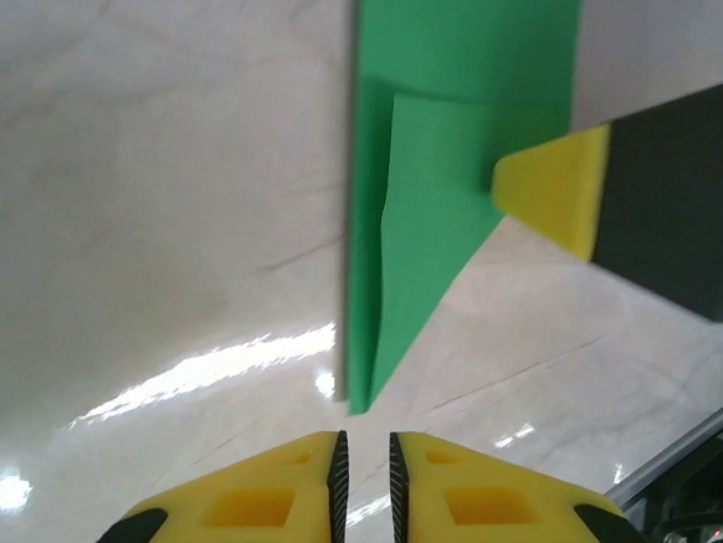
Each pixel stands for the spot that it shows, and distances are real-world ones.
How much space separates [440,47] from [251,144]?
66 millimetres

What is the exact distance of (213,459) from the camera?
0.429 ft

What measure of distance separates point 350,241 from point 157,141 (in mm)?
57

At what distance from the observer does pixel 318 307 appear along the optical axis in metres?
0.139

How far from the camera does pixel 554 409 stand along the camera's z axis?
213 mm

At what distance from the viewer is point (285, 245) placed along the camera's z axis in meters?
0.130

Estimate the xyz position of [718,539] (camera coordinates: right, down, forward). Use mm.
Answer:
(253, 190, 341)

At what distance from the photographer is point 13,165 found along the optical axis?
9.6 centimetres

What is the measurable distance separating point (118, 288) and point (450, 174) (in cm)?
10.0

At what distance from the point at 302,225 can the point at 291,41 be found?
0.151 feet

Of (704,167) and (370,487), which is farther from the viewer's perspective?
(370,487)

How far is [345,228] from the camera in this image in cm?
13.9

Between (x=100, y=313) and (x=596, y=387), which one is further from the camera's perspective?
(x=596, y=387)

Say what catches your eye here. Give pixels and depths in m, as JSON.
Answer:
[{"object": "green paper", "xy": [457, 96], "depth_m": 0.151}]

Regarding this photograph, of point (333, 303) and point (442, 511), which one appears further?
point (333, 303)

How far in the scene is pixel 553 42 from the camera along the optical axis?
16.9 cm

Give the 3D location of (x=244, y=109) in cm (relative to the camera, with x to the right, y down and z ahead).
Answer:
(-2.8, -3.9, 11.7)

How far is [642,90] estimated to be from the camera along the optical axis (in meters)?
0.202
